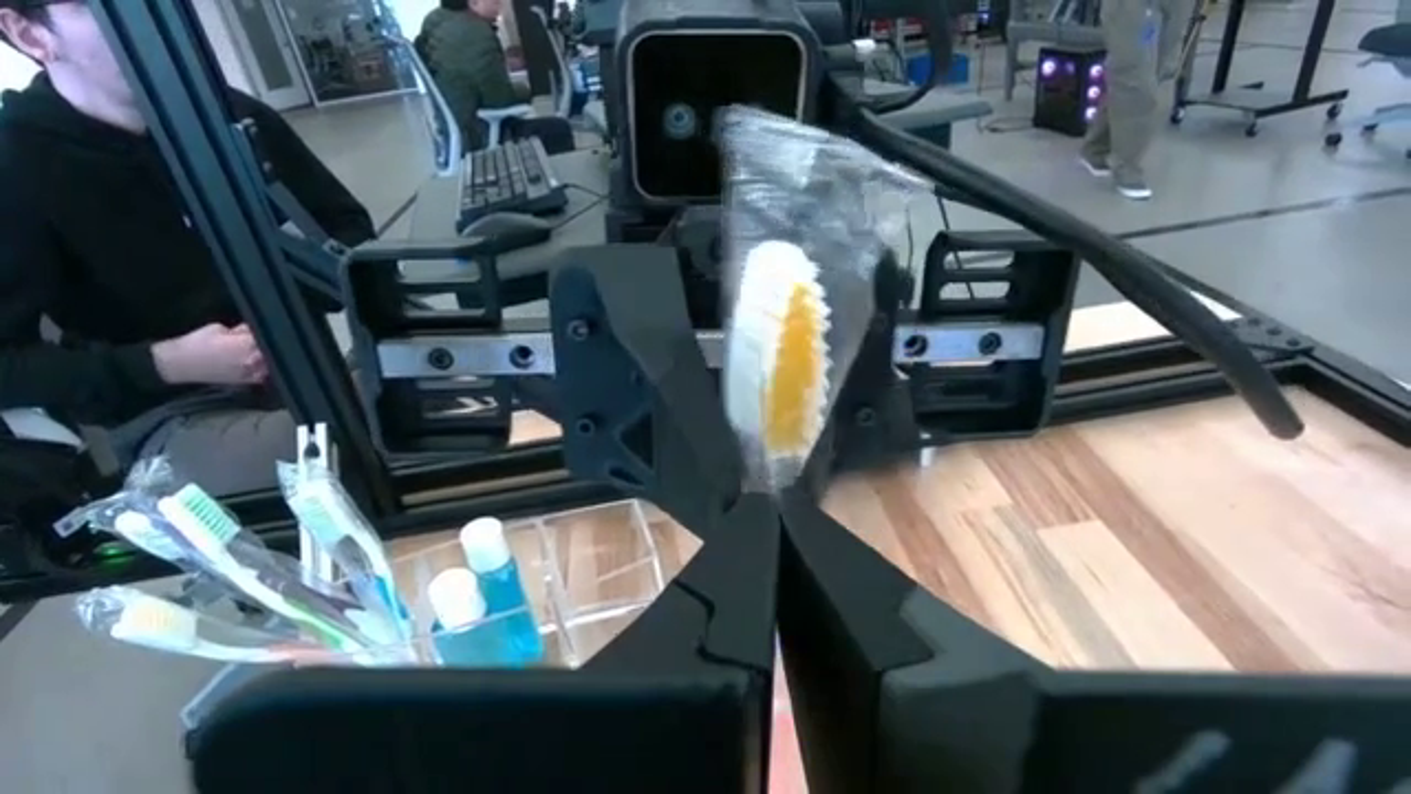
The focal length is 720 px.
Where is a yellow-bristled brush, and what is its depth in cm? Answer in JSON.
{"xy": [777, 349], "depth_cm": 11.6}
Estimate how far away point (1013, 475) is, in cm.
51.2
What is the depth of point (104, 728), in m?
1.391
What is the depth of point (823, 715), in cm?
7.8
